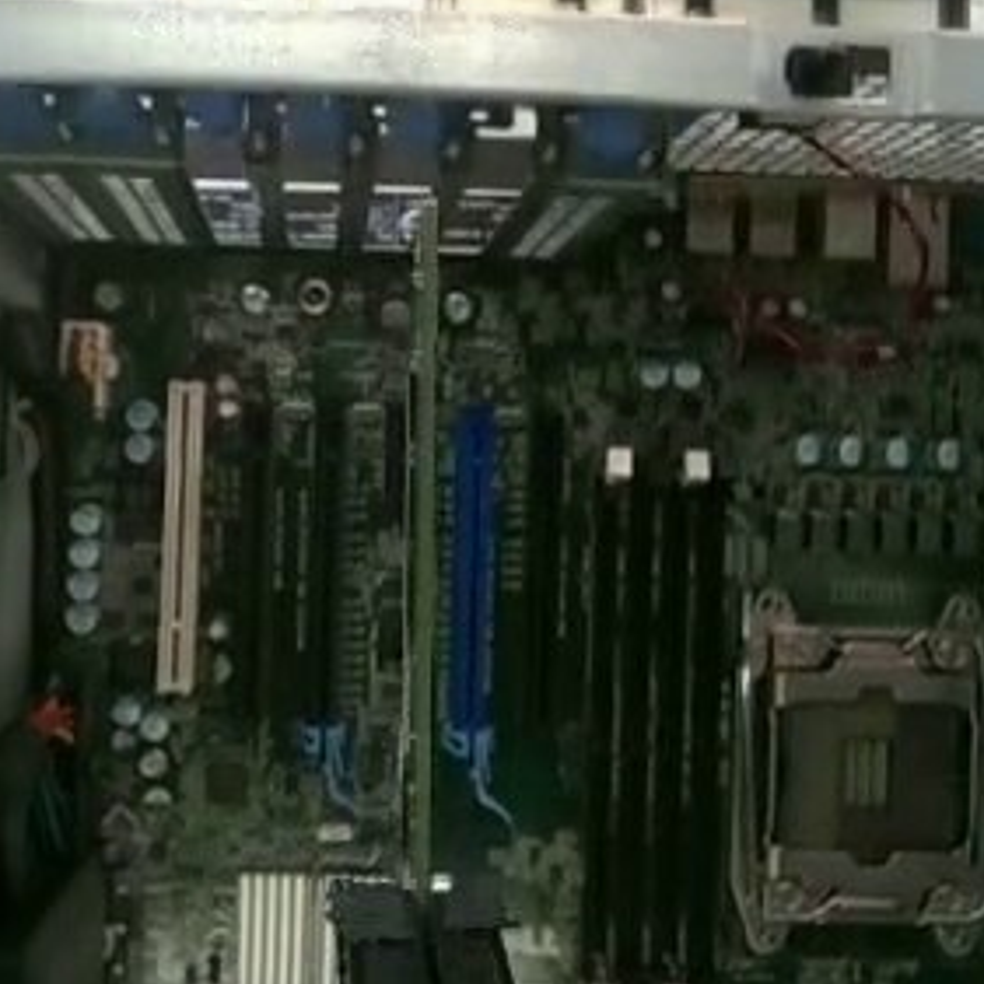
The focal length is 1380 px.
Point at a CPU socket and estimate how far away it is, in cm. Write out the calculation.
Position in the image: (870, 786)
Edges: (871, 632), (871, 922)
Size in the image = 922 - 632 = 290 px
Physical size ~ 8.2 cm
Depth = focal length * physical size / size in the image = 1380 * 8.2 / 290 = 39.0 cm
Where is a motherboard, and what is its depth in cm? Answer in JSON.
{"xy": [684, 586], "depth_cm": 39.4}
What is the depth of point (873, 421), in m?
0.399
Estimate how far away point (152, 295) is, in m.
0.396
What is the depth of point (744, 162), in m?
0.356
